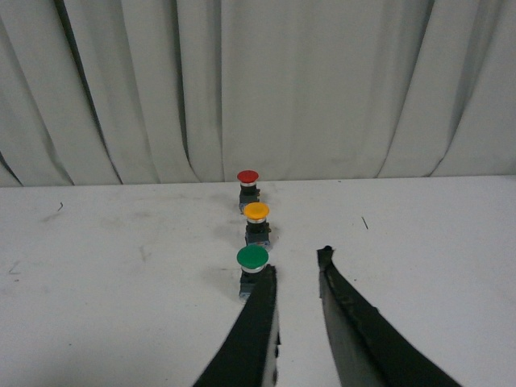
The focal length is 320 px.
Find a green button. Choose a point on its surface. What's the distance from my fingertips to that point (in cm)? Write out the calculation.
Where the fingertips would meet: at (283, 269), depth ≈ 10.0 cm
Green button: at (253, 255), depth ≈ 38.9 cm
Ahead = object depth - fingertip depth = 38.9 - 10.0 = 28.9 cm
Right of the fingertips ≈ -1.4 cm
Down from the fingertips ≈ 4.8 cm
Distance = sqrt(ahead^2 + right^2 + down^2) = sqrt(28.9^2 + (-1.4)^2 + 4.8^2) = 29.3 cm
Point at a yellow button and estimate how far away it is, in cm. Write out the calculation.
Pixel: (256, 211)
Opposite edges: (243, 211), (268, 211)
Apparent span = 268 - 243 = 25 px
True span ≈ 3.7 cm
Distance from the camera = focal length * true span / apparent span = 320 * 3.7 / 25 = 47.4 cm
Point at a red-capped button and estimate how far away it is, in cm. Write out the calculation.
Pixel: (247, 176)
Opposite edges: (237, 176), (258, 176)
Apparent span = 258 - 237 = 21 px
True span ≈ 3.7 cm
Distance from the camera = focal length * true span / apparent span = 320 * 3.7 / 21 = 56.4 cm
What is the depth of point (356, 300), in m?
0.078
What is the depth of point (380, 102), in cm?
60.1
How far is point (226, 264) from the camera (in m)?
0.490
